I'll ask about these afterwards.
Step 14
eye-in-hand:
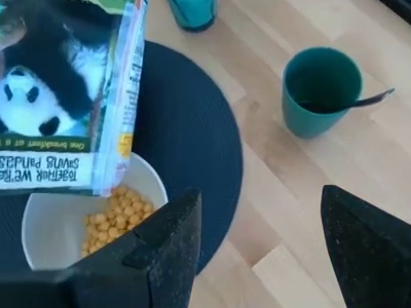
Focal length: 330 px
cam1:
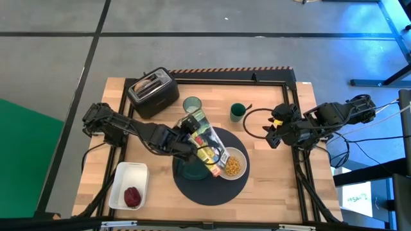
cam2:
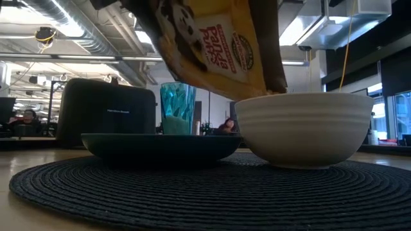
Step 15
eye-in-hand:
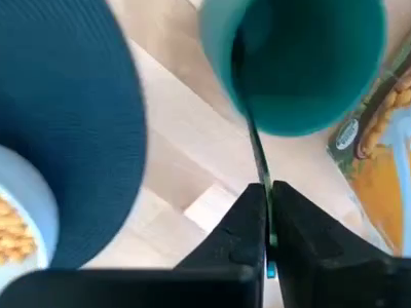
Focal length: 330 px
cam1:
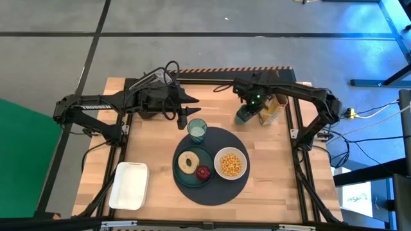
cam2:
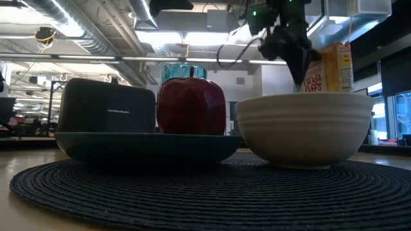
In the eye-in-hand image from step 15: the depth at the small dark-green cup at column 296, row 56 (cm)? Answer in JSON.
{"answer_cm": 20.8}

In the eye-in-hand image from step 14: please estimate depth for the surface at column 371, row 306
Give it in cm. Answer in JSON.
{"answer_cm": 7.5}

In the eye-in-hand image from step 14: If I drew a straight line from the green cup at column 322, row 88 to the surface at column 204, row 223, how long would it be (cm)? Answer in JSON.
{"answer_cm": 21.3}

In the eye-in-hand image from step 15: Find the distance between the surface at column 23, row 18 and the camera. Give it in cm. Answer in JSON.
{"answer_cm": 24.3}

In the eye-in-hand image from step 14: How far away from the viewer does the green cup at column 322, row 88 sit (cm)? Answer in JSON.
{"answer_cm": 38.8}

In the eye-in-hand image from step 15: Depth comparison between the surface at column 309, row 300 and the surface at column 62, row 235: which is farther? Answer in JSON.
{"answer": "surface at column 62, row 235"}

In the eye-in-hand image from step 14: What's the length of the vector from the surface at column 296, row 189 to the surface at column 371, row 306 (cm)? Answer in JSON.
{"answer_cm": 33.0}

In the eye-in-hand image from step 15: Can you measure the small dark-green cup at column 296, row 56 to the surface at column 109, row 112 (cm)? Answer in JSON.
{"answer_cm": 14.9}

